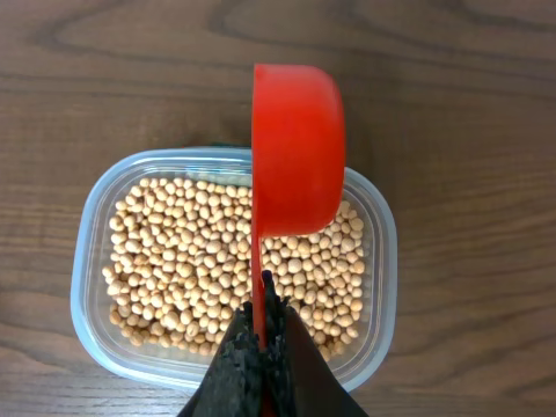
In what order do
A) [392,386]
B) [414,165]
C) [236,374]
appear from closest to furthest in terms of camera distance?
[236,374], [392,386], [414,165]

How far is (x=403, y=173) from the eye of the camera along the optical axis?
264 mm

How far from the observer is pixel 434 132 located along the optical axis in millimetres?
269

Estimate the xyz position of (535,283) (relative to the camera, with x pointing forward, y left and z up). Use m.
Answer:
(0.255, -0.168, -0.049)

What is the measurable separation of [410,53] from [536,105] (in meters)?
0.094

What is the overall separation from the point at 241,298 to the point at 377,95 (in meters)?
0.172

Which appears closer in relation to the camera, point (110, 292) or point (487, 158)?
point (110, 292)

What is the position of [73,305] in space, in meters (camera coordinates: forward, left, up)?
(0.180, 0.102, -0.048)

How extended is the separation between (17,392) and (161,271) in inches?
5.95

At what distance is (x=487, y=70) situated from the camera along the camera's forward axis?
0.904ft

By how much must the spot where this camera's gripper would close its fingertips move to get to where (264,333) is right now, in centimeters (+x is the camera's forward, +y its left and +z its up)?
(-1.0, -0.3, 0.6)

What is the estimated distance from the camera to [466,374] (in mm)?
246

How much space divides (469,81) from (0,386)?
38.8 centimetres

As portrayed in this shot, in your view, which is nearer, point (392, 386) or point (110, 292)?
point (110, 292)

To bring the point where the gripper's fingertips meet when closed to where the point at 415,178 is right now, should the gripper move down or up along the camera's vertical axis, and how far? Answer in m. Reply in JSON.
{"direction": "up", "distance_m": 0.055}

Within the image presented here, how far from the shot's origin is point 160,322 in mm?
196

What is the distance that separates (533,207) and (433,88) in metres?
0.105

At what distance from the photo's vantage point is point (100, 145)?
0.871 feet

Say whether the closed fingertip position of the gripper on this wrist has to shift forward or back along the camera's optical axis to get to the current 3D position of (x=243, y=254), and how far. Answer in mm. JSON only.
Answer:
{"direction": "forward", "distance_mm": 108}

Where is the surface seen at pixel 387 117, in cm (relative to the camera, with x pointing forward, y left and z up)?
(27.0, -7.7, 6.4)

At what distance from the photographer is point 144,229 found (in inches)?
7.77

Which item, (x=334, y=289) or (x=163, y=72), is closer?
(x=334, y=289)

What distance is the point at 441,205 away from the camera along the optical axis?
0.261 meters

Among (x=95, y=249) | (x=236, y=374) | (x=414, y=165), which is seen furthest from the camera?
(x=414, y=165)

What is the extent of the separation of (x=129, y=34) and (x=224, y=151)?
157mm

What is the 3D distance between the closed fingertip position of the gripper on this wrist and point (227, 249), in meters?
0.111

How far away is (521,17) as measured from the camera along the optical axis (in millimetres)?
281
